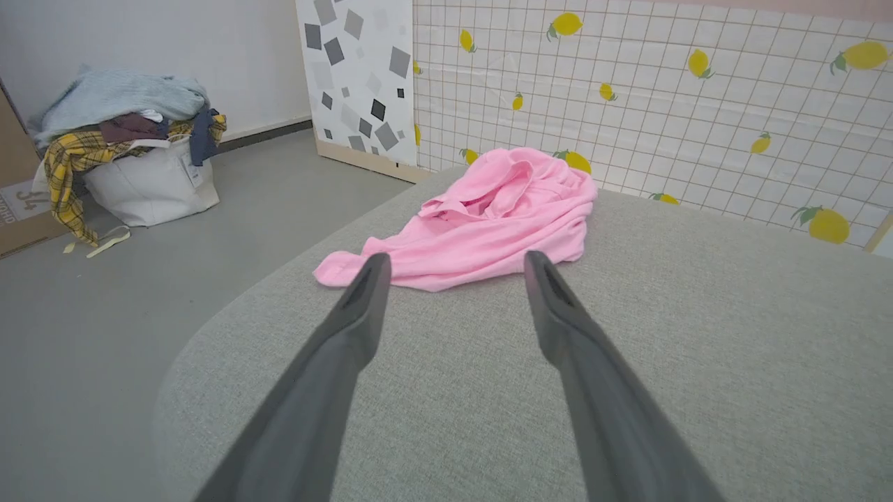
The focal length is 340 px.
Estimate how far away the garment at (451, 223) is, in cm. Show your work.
Actual size ≈ 24.3 cm
Edge pixels: (365, 243), (596, 191)
Size in pixels = √((596 - 365)² + (243 - 191)²) = 237 px
Depth = focal length · actual size / size in pixels = 340 · 24.3 / 237 = 34.9 cm
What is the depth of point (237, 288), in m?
0.837
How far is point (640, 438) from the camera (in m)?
0.056
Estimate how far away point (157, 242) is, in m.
1.015
